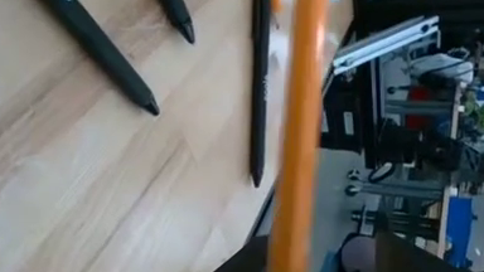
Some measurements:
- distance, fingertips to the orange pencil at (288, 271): 1.2 inches
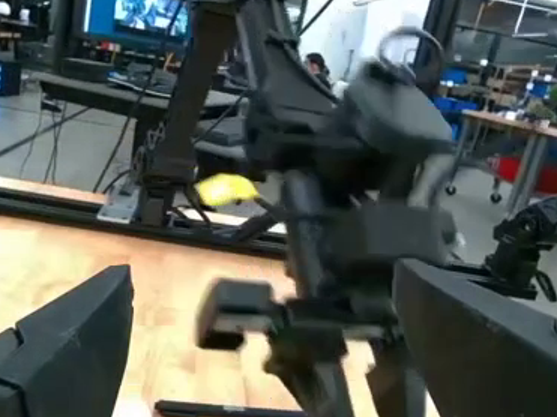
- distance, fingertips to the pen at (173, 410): 13.4 inches
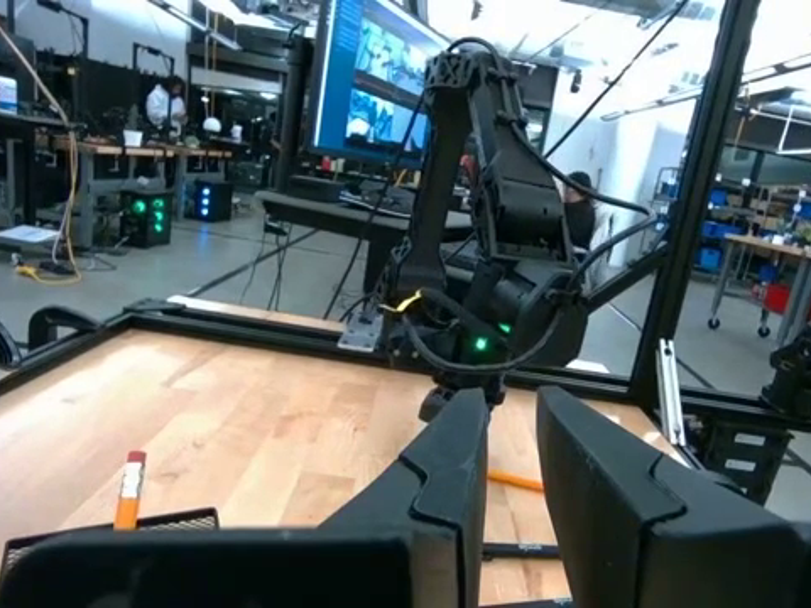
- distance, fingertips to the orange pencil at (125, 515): 7.7 inches
